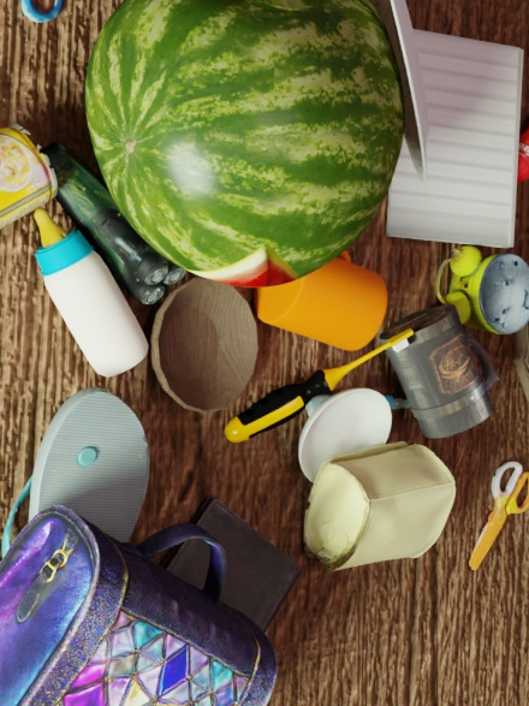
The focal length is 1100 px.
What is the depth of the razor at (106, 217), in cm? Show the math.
Edges: (42, 150), (172, 288)
Real span across the line of sight ≈ 15.3 cm
Span in the image = √((172 - 42)² + (288 - 150)²) = 190 px
Distance = focal length · real span / span in the image = 1100 · 15.3 / 190 = 88.6 cm
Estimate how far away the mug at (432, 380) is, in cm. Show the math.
Edges: (416, 312), (468, 430)
Real span across the line of sight ≈ 12.6 cm
Span in the image = √((468 - 416)² + (430 - 312)²) = 129 px
Distance = focal length · real span / span in the image = 1100 · 12.6 / 129 = 107.4 cm
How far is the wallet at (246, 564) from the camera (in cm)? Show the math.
Edges: (193, 518), (295, 582)
Real span across the line of sight ≈ 10.6 cm
Span in the image = √((295 - 193)² + (582 - 518)²) = 120 px
Distance = focal length · real span / span in the image = 1100 · 10.6 / 120 = 97.2 cm
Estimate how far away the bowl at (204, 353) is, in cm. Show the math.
Edges: (204, 279), (204, 413)
Real span across the line of sight ≈ 11.6 cm
Span in the image = 413 - 279 = 134 px
Distance = focal length · real span / span in the image = 1100 · 11.6 / 134 = 95.2 cm
